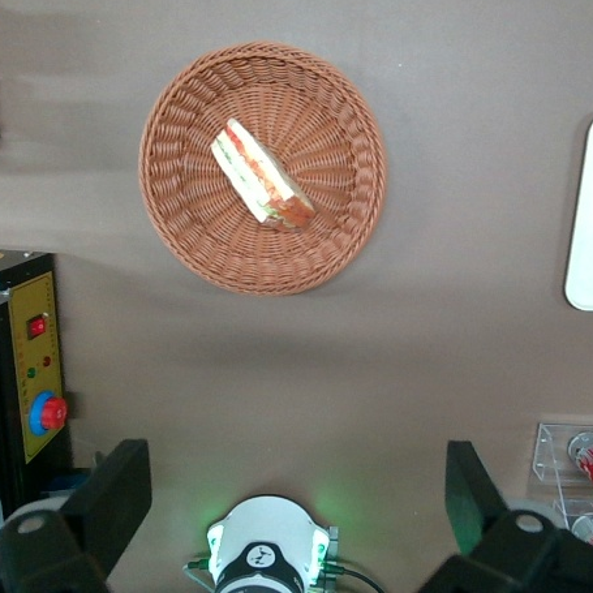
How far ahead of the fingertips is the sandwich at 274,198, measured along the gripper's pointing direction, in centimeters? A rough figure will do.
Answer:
approximately 39 cm
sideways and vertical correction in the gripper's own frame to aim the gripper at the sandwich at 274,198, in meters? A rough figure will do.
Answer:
left: 0.05 m / up: 0.08 m
